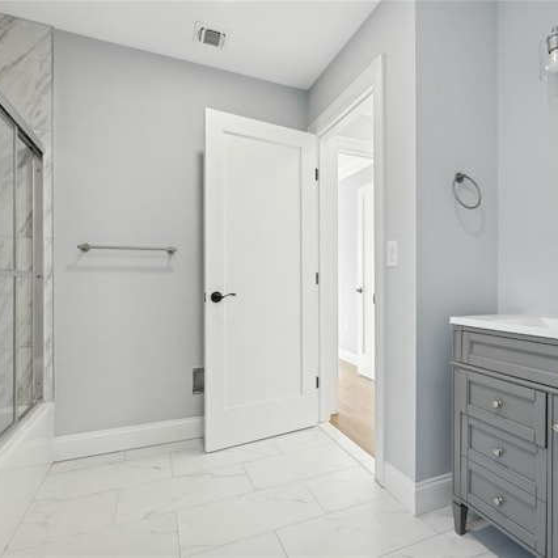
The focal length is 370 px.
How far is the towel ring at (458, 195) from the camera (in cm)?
179.5
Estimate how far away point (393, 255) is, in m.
1.841
